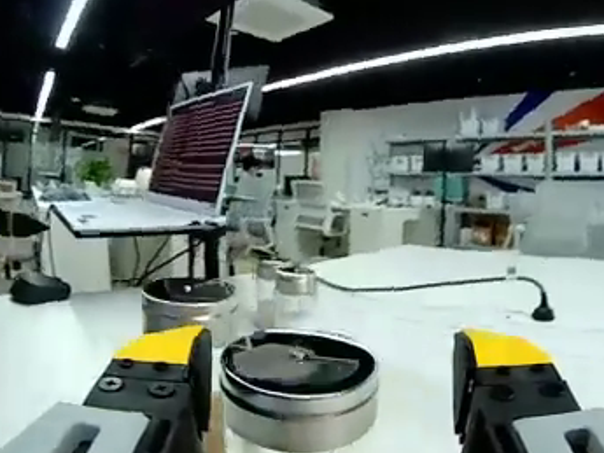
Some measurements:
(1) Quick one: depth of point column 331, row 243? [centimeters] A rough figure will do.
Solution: 409 cm.
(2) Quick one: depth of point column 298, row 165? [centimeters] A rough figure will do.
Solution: 574 cm.
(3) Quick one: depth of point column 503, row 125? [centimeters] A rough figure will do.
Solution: 466 cm.
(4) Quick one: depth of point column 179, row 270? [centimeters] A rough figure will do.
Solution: 199 cm.
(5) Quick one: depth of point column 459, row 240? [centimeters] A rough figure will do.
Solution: 496 cm.
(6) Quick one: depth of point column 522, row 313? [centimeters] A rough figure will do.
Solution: 47 cm.
